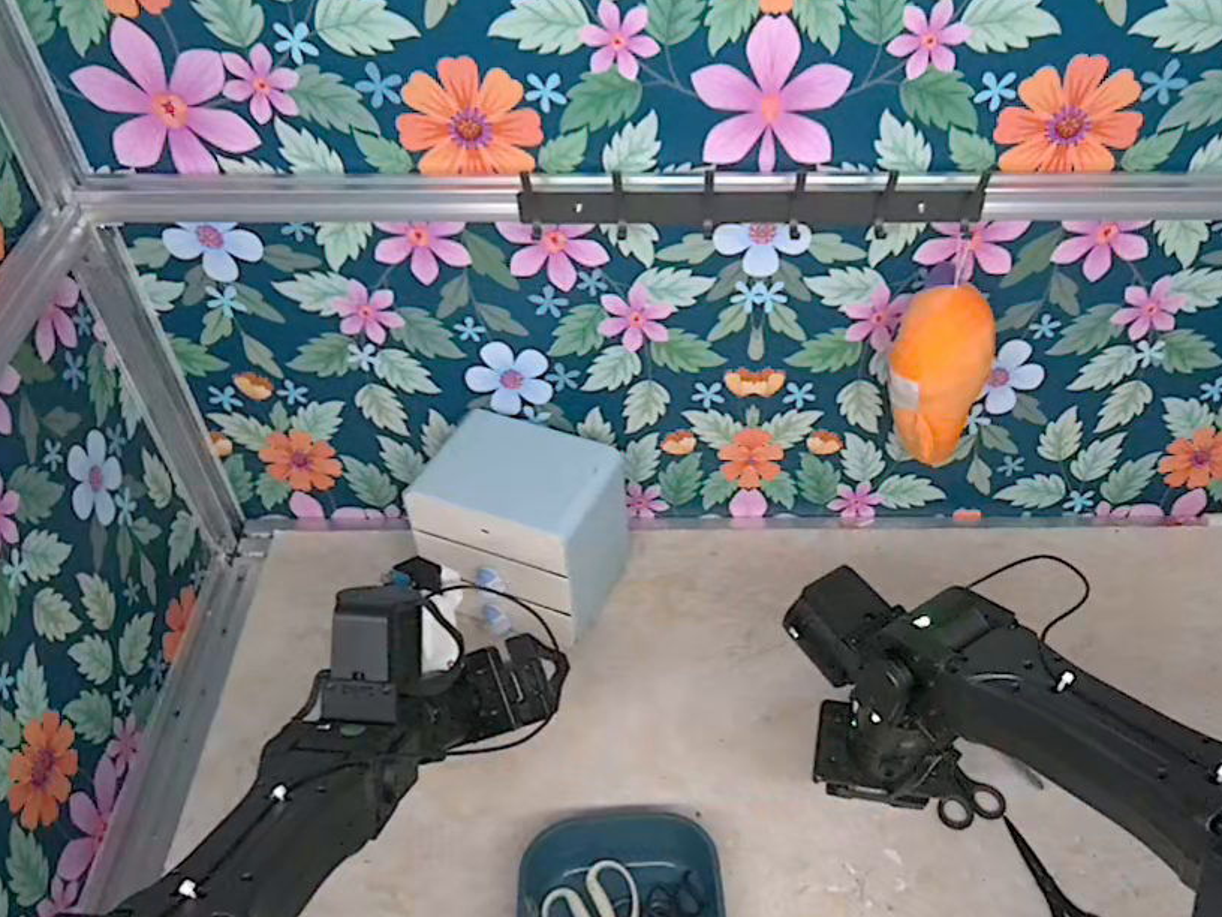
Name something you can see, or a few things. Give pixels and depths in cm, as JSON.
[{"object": "teal plastic storage box", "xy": [548, 847], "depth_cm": 91.0}, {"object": "black scissors near pink", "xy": [682, 901], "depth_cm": 93.4}, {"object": "orange hanging plush toy", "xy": [942, 373], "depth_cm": 98.8}]
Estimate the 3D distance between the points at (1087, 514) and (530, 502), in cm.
65.2
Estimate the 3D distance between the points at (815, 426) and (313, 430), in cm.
53.3
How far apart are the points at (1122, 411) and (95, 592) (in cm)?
104.6
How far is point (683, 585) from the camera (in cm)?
116.2
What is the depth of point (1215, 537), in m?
1.23
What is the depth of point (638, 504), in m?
1.25
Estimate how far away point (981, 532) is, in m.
1.24
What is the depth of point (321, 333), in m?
1.08
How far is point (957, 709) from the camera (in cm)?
63.4
